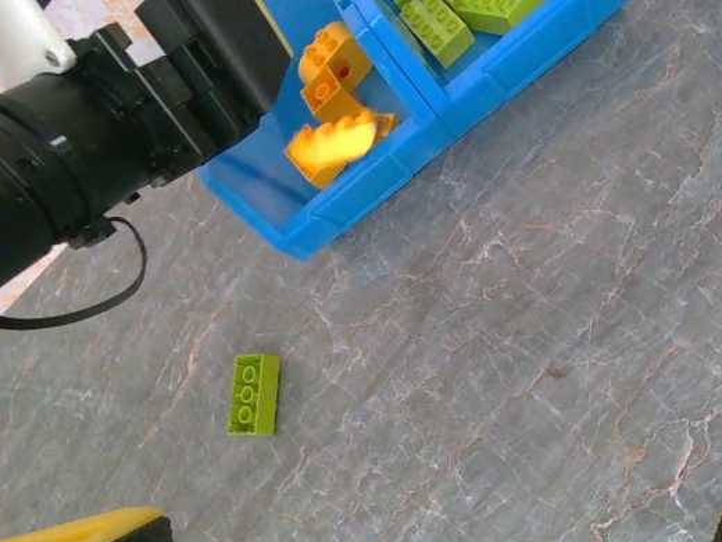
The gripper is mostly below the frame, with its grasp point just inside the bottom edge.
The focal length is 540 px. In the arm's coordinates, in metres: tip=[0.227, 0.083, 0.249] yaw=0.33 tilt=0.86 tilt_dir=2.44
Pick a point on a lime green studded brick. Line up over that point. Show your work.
Lime green studded brick: pixel (438, 34)
Going straight down, the gripper lands at: (664, 488)
Offset right in the image: about -0.124 m
Offset up in the image: about 0.330 m
Image right, in the arm's axes = (cos(yaw), sin(yaw)) = (cos(0.33), sin(0.33)) = (0.946, 0.324)
Image up, in the arm's axes = (-sin(yaw), cos(yaw)) = (-0.324, 0.946)
Move = offset right * image right + offset up * image up = -0.124 * (0.946, 0.324) + 0.330 * (-0.324, 0.946) = (-0.224, 0.272) m
New position = tip + move = (0.227, 0.083) + (-0.224, 0.272) = (0.003, 0.355) m
Length of the move = sqrt((-0.224)^2 + 0.272^2) = 0.352 m
Lined up to begin with (within 0.02 m)? 0.352 >= 0.02, so no
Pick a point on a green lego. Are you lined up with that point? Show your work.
Green lego: pixel (256, 378)
Going straight down, the gripper lands at: (664, 488)
Offset right in the image: about -0.295 m
Offset up in the image: about 0.081 m
Image right, in the arm's axes = (cos(yaw), sin(yaw)) = (cos(0.33), sin(0.33)) = (0.946, 0.324)
Image up, in the arm's axes = (-sin(yaw), cos(yaw)) = (-0.324, 0.946)
Move = offset right * image right + offset up * image up = -0.295 * (0.946, 0.324) + 0.081 * (-0.324, 0.946) = (-0.305, -0.019) m
New position = tip + move = (0.227, 0.083) + (-0.305, -0.019) = (-0.078, 0.064) m
Length of the move = sqrt((-0.305)^2 + (-0.019)^2) = 0.306 m
Lined up (within 0.02 m)? 0.306 >= 0.02, so no
